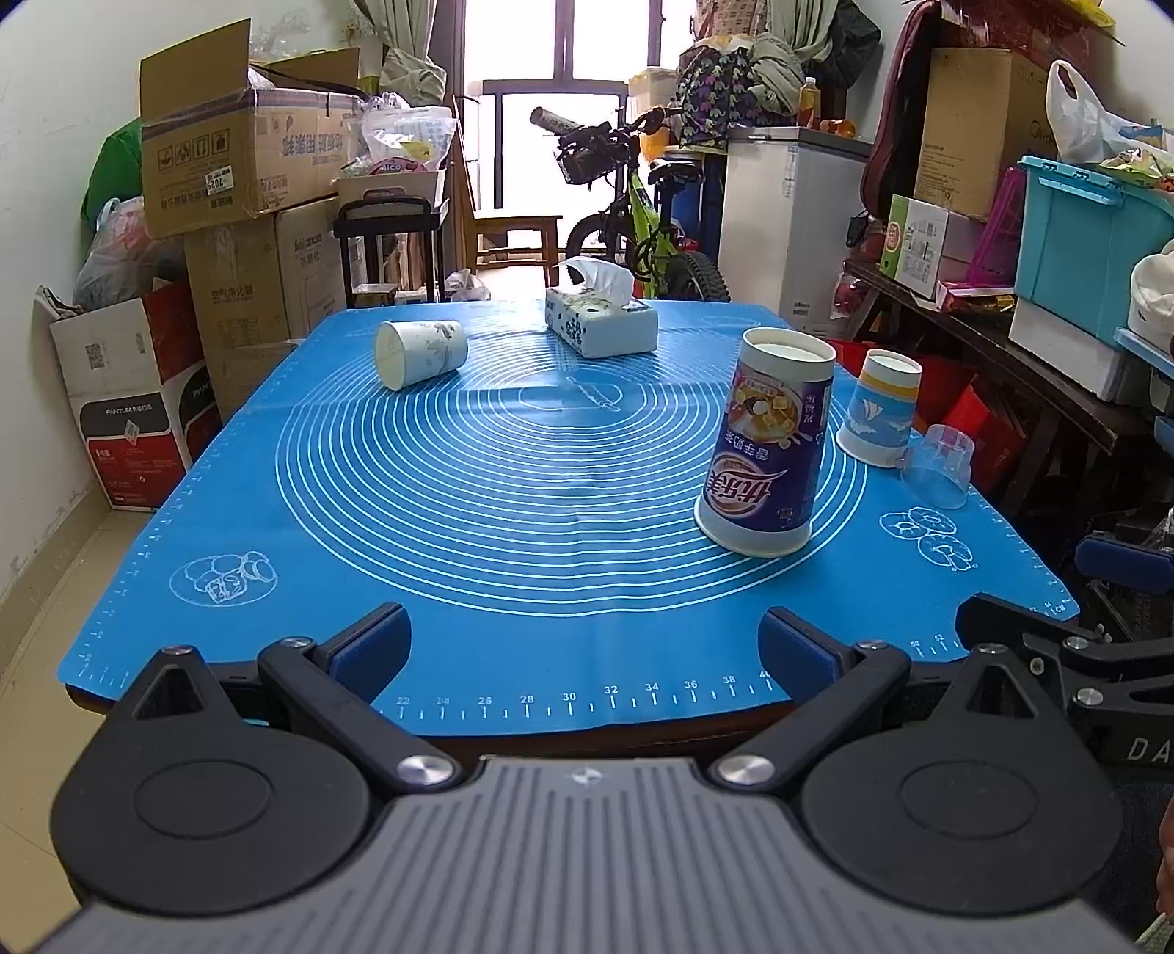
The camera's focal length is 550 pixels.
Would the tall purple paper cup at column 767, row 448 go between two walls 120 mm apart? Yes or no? yes
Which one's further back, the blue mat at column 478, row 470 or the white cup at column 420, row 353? white cup
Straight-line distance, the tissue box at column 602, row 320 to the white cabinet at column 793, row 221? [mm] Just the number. 1154
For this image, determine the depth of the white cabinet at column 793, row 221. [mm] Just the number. 1377
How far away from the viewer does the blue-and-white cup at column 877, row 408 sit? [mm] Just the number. 399
